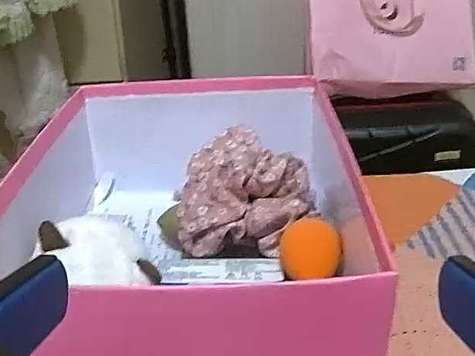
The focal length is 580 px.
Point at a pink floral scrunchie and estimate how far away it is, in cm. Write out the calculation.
Location: (244, 197)
Edges: (178, 193), (311, 188)
Span in the image = √((311 - 178)² + (193 - 188)²) = 133 px
Actual span ≈ 9.4 cm
Depth = focal length × actual span / span in the image = 580 × 9.4 / 133 = 41.0 cm
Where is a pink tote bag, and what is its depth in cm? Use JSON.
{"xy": [388, 27], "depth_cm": 103.1}
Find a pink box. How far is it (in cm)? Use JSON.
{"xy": [211, 329], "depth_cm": 22.4}
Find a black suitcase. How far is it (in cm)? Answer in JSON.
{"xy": [410, 133], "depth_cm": 99.4}
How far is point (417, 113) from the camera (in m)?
1.030
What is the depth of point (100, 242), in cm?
30.6
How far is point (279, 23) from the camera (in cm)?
114.6
